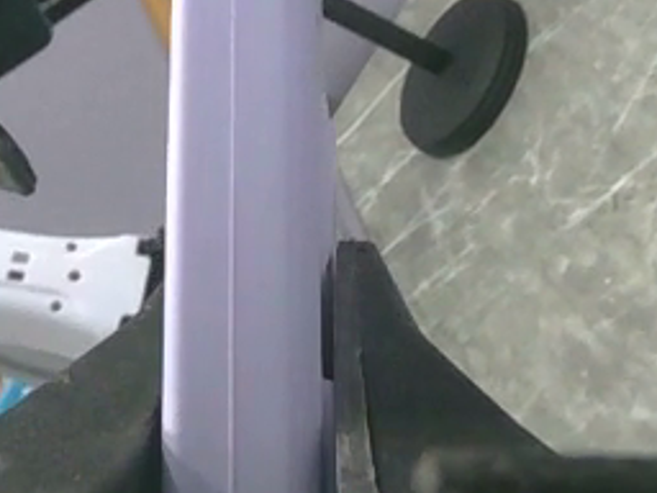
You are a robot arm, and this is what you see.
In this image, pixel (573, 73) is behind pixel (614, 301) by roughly 85 millimeters.
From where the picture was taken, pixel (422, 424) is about 85 millimeters away.
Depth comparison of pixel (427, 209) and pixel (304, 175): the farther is pixel (427, 209).
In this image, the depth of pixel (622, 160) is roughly 542 millimeters.
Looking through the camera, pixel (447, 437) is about 83 millimeters away.
